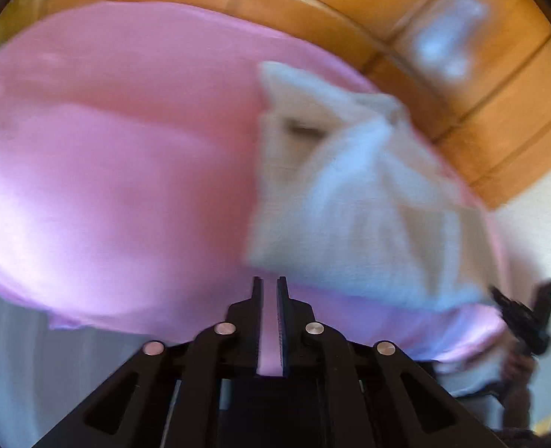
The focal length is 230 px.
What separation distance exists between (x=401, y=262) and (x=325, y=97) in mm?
222

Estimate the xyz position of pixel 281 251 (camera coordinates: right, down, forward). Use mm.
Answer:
(3, 16, 132)

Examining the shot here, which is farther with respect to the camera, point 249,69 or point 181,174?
point 249,69

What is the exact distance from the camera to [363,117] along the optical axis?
25.7 cm

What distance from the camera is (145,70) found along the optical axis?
16.7cm

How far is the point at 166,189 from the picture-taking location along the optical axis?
12.9cm

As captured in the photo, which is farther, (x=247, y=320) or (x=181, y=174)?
(x=181, y=174)

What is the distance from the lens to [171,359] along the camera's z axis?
62mm

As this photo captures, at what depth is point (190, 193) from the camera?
135 mm

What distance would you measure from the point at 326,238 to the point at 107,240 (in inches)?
5.17

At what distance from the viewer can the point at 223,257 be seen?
128 millimetres

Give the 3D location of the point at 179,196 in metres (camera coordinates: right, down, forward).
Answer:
(-0.058, -0.017, 0.131)

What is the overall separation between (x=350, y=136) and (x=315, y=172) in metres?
0.08

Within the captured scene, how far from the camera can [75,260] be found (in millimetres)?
84

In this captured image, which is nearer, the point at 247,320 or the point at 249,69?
the point at 247,320

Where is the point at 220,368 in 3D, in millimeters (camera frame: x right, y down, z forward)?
(-17, 45, 60)

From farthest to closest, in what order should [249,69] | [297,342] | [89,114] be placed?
[249,69] > [89,114] > [297,342]

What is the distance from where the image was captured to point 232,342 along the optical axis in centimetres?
7.1

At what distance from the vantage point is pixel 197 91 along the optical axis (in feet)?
0.60

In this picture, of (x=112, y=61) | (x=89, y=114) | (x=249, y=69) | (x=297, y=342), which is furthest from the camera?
(x=249, y=69)

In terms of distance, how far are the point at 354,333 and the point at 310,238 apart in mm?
79

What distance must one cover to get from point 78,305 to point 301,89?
30.5 centimetres
